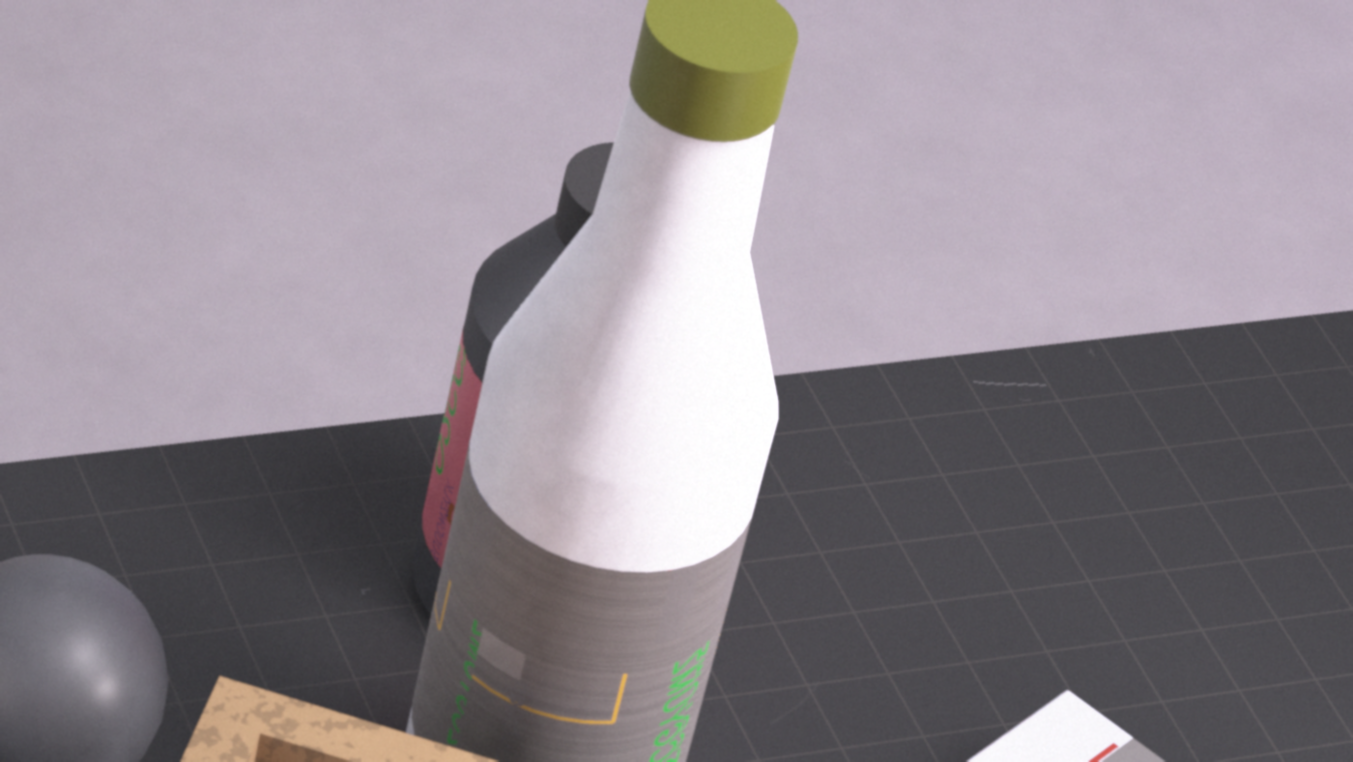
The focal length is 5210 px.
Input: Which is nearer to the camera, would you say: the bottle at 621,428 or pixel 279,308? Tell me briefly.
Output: The closer one is the bottle at 621,428.
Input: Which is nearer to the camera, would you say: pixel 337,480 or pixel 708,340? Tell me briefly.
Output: The closer one is pixel 708,340.
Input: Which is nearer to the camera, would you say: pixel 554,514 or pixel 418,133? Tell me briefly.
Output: The closer one is pixel 554,514.
